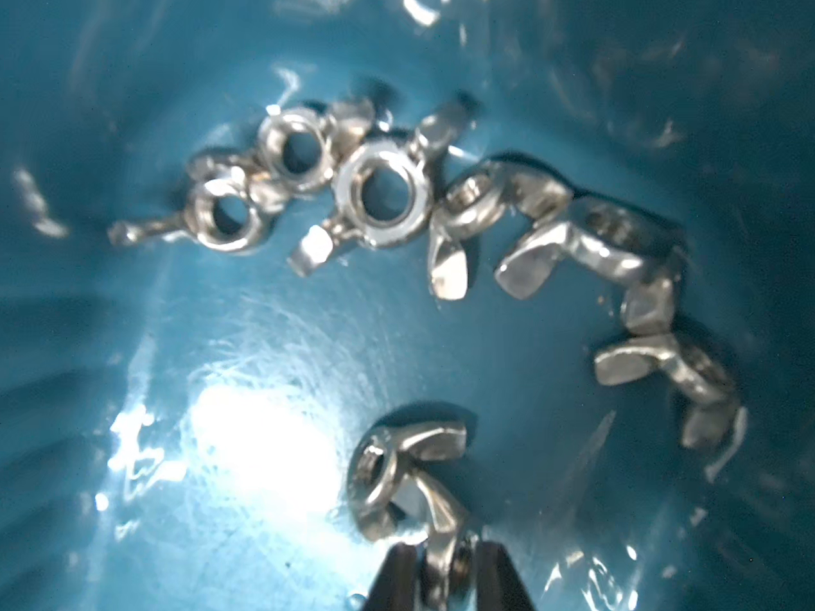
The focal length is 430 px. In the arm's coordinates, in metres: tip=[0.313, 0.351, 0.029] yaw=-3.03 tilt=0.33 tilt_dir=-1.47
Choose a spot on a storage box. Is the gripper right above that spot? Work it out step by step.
Storage box: at (36, 403)
Where the gripper would land: (447, 565)
Error right in the picture ≈ -0.085 m
Error up in the picture ≈ 0.035 m
Picture right, in the arm's axes = (cos(yaw), sin(yaw)) = (cos(-3.03), sin(-3.03)) = (-0.994, -0.111)
Picture up, in the arm's axes = (-sin(yaw), cos(yaw)) = (0.111, -0.994)
Move = error right × picture right + error up × picture up = -0.085 × (-0.994, -0.111) + 0.035 × (0.111, -0.994) = (0.088, -0.025) m
Goal = tip + move = (0.313, 0.351) + (0.088, -0.025) = (0.401, 0.326) m
Length of the move = √(0.088² + (-0.025)²) = 0.091 m
Lined up (within 0.02 m)? 0.091 ≥ 0.02, so no
